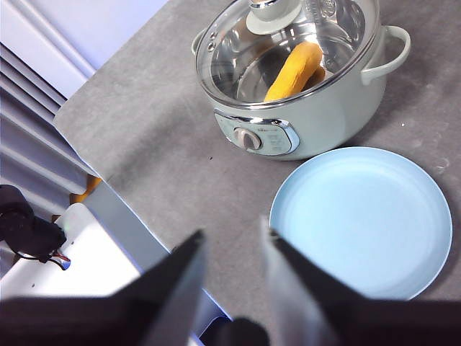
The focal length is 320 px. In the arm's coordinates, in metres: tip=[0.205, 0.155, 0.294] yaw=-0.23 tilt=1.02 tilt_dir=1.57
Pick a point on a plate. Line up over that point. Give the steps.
Plate: pixel (362, 212)
Going straight down, the gripper lands at: (320, 338)
Offset right in the image: about 0.070 m
Offset up in the image: about 0.135 m
Image right, in the arm's axes = (cos(yaw), sin(yaw)) = (cos(-0.23), sin(-0.23)) = (0.974, -0.228)
Image up, in the arm's axes = (-sin(yaw), cos(yaw)) = (0.228, 0.974)
Move = offset right * image right + offset up * image up = 0.070 * (0.974, -0.228) + 0.135 * (0.228, 0.974) = (0.099, 0.116) m
Goal = tip + move = (0.205, 0.155) + (0.099, 0.116) = (0.304, 0.271) m
Length of the move = sqrt(0.099^2 + 0.116^2) = 0.153 m
Lined up already (within 0.02 m)? 0.153 >= 0.02, so no
